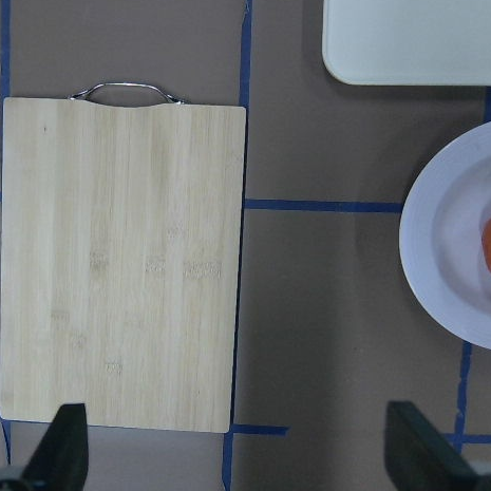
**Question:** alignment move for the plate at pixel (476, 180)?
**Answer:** Right by 0.253 meters, up by 0.079 meters.

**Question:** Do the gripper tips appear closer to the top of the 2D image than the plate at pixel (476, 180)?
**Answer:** No.

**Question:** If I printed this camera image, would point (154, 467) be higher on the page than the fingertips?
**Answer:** No.

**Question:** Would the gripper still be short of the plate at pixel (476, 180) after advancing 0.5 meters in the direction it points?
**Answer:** No.

